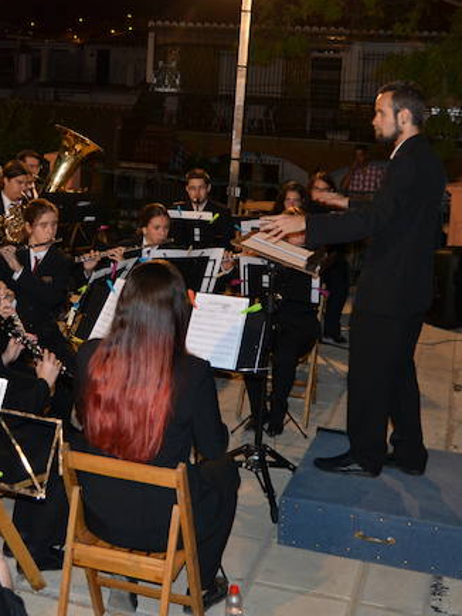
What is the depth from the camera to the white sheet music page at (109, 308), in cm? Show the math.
Edges: (123, 277), (96, 339)
Real size parallel to the image plane ≈ 38.3 cm
Size in the image = √((123 − 96)² + (339 − 277)²) = 68 px
Focal length ≈ 950 px
Distance from the camera = focal length × real size / size in the image = 950 × 38.3 / 68 = 535.1 cm
